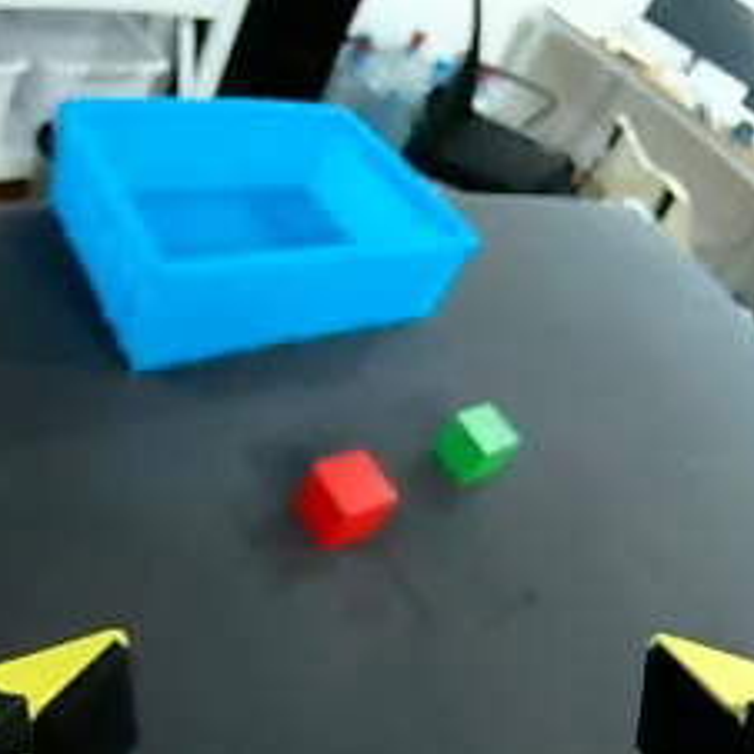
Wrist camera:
I'm about to grab the red cube at (345, 502). How wide is it?
A) 8.7 cm
B) 17.3 cm
C) 4.4 cm
C)
Please tell me the depth of the blue plastic box as seen from the camera.
A) 81.5 cm
B) 46.8 cm
B)
From the camera's point of view, which is nearer: the green cube at (478, 438) or the red cube at (345, 502)?
A) the red cube
B) the green cube
A)
